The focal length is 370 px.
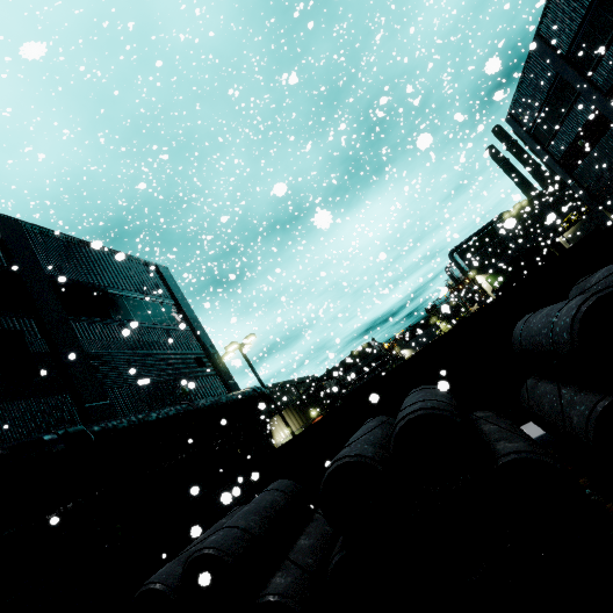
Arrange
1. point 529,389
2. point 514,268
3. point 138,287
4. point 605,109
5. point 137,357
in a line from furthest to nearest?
point 514,268, point 605,109, point 138,287, point 137,357, point 529,389

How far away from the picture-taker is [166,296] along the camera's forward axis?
19.2 m

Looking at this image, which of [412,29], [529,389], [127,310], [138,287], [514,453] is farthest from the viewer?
[138,287]

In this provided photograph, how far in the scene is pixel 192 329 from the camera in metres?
19.0

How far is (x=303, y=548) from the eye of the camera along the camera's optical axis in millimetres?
4659

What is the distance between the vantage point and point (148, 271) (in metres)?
19.3

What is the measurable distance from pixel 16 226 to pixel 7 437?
26.4ft

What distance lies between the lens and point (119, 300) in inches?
623

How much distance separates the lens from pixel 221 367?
61.0 ft

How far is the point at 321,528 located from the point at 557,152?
33.6m

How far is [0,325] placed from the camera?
10.3m

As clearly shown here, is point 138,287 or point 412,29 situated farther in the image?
point 138,287

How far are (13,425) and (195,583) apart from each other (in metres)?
7.30

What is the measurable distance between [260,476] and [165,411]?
3817mm

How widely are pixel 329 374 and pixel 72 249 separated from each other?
6503cm

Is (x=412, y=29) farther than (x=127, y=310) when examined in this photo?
No

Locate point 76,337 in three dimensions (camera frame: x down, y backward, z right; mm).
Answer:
(1055, -11975, -7457)

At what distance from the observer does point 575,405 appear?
347 centimetres

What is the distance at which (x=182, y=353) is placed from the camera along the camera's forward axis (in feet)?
55.6

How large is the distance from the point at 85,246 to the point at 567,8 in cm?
2724

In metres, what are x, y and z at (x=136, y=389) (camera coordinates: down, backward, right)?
(2.99, -12.97, -6.01)

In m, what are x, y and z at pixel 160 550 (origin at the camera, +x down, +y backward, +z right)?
(6.48, -9.46, -3.84)

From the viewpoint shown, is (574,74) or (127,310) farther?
(574,74)
